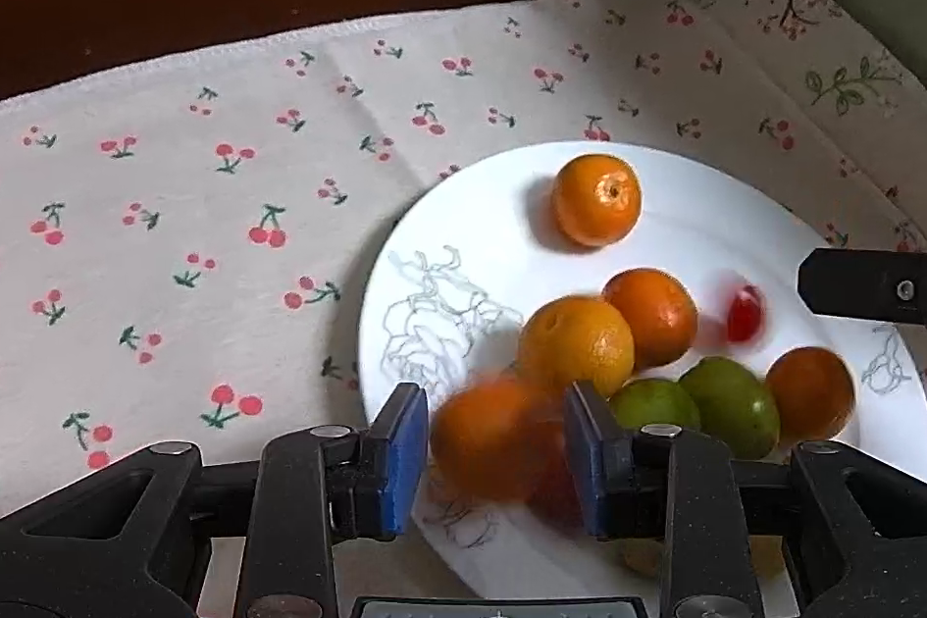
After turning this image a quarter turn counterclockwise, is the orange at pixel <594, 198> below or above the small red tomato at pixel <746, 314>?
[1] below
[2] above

[1]

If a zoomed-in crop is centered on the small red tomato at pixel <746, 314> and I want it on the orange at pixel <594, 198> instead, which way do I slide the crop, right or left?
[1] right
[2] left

[2]

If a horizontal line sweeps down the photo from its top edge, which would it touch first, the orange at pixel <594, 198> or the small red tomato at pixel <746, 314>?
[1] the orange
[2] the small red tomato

[1]

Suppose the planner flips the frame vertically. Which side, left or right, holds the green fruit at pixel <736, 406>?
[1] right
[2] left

[1]

